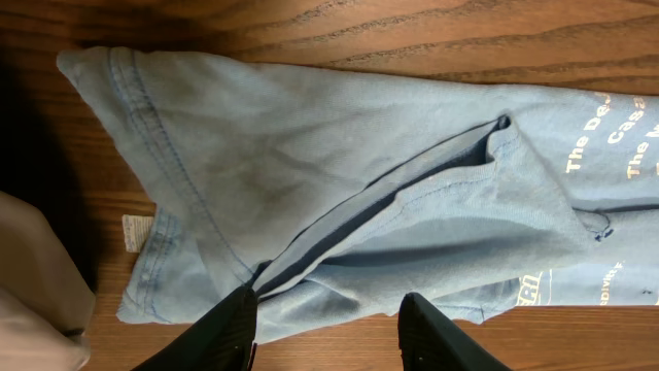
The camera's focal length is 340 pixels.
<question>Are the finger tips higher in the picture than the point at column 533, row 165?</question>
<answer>no</answer>
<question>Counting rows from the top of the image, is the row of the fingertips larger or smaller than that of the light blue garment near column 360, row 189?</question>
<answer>larger</answer>
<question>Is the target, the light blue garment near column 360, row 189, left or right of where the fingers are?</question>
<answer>right</answer>
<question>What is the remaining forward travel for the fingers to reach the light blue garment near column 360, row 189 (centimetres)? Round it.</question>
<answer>approximately 9 centimetres</answer>
